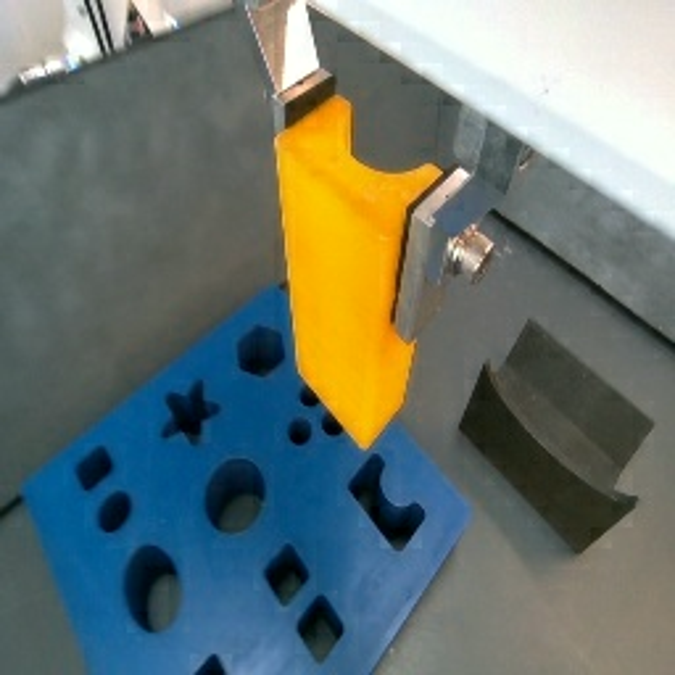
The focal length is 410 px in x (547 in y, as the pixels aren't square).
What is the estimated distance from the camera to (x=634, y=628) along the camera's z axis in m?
0.303

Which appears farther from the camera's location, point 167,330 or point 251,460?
point 167,330

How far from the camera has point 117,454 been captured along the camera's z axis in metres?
0.303

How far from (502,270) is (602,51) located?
1.467 ft

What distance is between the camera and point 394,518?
11.97 inches

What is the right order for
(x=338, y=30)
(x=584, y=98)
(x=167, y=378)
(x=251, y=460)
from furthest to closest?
(x=338, y=30) > (x=167, y=378) > (x=251, y=460) > (x=584, y=98)

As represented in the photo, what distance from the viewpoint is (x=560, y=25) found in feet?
0.219

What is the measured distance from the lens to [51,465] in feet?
0.976

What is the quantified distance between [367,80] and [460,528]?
0.397 meters

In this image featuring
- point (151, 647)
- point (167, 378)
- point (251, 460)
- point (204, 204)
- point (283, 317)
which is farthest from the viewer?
point (204, 204)

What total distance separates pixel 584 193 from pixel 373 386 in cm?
44.3

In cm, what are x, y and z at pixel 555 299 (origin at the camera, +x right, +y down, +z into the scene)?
(25.4, -3.5, 46.2)

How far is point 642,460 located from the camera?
1.209 feet

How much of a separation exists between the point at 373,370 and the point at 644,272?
0.438 meters

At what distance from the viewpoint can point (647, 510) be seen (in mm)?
347

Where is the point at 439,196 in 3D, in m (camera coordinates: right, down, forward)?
(0.028, -0.028, 0.107)

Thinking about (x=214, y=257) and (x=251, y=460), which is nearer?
(x=251, y=460)

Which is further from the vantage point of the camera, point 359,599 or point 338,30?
point 338,30

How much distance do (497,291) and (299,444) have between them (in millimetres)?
269

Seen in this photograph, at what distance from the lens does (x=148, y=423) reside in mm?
316

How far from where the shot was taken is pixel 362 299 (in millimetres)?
130

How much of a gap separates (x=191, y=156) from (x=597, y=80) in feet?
1.270

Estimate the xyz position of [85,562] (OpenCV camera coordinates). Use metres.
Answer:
(-0.159, 0.109, 0.267)
